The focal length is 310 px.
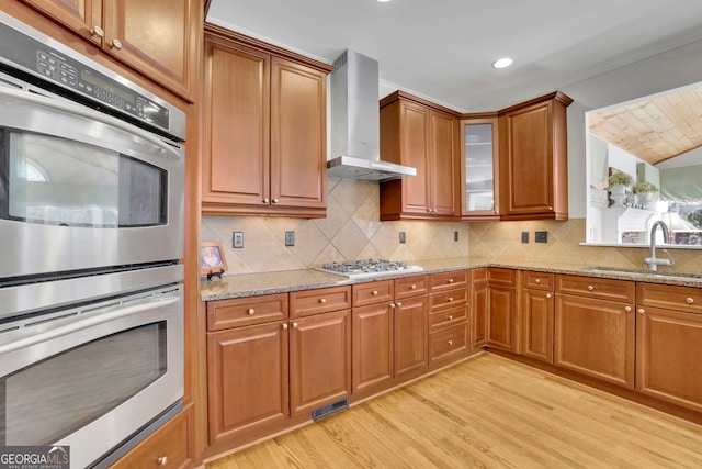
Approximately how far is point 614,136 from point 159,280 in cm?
422

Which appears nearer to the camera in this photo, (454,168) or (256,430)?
(256,430)

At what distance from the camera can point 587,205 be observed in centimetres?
287

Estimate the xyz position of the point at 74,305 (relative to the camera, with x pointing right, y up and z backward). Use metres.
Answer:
(-0.79, -0.20, -0.89)

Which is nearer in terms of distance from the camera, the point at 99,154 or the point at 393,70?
the point at 99,154

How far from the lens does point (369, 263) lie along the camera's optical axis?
2.66 meters

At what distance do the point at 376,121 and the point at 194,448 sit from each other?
2.45 meters

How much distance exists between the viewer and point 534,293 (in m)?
2.73

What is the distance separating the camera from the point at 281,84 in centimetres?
209

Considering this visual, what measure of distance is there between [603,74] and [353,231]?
265 centimetres

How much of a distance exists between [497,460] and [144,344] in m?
1.81

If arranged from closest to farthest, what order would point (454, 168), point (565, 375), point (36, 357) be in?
1. point (36, 357)
2. point (565, 375)
3. point (454, 168)

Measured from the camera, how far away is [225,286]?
1.81m

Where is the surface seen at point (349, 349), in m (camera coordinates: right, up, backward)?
(-0.01, -0.78, -2.10)

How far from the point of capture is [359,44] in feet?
7.98

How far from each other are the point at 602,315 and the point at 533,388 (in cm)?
76

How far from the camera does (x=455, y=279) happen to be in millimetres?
2785

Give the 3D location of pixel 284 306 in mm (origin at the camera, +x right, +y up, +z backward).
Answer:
(-388, -424, -1815)

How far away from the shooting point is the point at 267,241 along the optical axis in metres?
2.37

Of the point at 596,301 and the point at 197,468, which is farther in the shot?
the point at 596,301

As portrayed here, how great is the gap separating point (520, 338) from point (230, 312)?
254 centimetres

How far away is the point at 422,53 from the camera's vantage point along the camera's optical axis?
2.55 metres

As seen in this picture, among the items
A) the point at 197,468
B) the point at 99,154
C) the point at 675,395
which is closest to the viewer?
the point at 99,154
